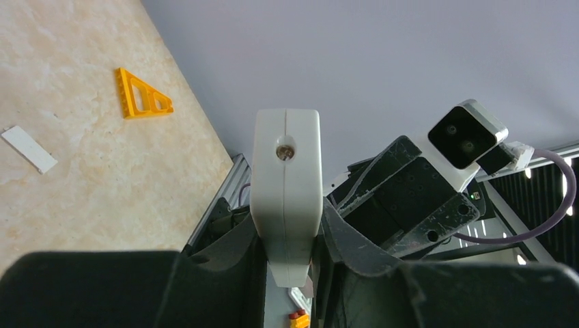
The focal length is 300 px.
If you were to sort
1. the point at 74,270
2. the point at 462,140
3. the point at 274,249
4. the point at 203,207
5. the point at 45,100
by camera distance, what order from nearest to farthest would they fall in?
the point at 74,270 < the point at 274,249 < the point at 462,140 < the point at 45,100 < the point at 203,207

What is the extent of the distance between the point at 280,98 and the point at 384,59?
0.29 m

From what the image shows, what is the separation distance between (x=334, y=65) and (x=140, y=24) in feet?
1.52

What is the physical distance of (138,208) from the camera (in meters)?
0.50

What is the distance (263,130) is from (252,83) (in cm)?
75.2

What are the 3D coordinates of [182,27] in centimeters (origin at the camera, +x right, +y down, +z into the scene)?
(-28.5, -34.8, 74.7)

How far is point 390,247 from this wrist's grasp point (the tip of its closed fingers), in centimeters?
10.9

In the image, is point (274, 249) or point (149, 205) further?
point (149, 205)

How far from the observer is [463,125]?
22.5 cm

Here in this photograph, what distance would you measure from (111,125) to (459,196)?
0.53m

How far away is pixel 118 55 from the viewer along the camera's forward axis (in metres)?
0.56

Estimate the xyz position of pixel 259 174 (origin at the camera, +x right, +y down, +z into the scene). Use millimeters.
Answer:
(-10, 3, 84)

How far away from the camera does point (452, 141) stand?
0.24 metres

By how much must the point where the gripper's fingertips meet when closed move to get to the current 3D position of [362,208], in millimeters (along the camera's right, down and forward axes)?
(55, 17, 92)

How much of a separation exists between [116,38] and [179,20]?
8.40 inches

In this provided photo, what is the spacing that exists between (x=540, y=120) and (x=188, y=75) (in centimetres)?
95.2

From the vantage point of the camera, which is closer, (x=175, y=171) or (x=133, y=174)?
(x=133, y=174)

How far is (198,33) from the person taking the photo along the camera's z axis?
75.2cm

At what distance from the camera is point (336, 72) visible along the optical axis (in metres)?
0.76

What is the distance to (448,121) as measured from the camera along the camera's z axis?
232mm

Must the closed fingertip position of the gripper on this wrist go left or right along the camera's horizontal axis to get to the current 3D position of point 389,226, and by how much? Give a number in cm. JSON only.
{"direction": "right", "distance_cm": 7.5}

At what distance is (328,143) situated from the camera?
34.29 inches

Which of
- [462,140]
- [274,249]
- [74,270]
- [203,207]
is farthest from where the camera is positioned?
[203,207]

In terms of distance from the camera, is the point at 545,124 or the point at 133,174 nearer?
the point at 133,174

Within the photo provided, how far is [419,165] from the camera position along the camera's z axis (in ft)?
0.77

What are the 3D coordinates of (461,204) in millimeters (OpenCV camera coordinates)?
(124, 30, 216)

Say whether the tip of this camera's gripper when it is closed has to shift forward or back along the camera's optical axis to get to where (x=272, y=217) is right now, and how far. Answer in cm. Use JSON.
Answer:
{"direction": "back", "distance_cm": 6.4}
